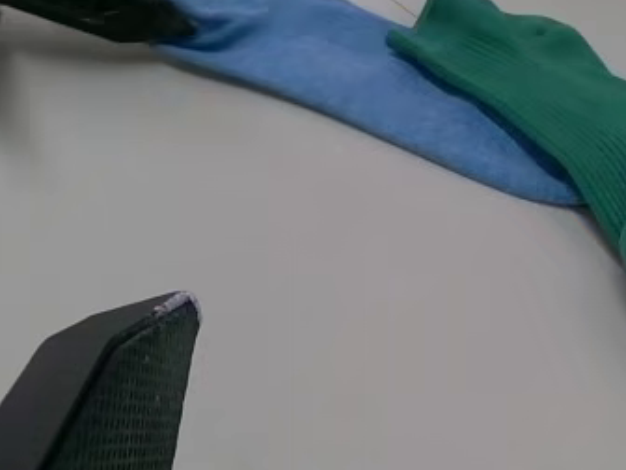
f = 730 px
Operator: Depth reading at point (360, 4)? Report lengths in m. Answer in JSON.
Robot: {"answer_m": 0.343}
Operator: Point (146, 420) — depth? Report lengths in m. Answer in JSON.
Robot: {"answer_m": 0.083}
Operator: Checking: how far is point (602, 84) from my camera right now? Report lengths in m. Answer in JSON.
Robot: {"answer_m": 0.288}
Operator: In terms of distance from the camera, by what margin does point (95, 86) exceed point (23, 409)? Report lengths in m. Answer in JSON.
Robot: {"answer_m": 0.206}
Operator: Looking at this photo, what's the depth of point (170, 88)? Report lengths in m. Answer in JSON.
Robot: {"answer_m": 0.279}
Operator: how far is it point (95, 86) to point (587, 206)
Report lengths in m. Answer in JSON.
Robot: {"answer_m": 0.183}
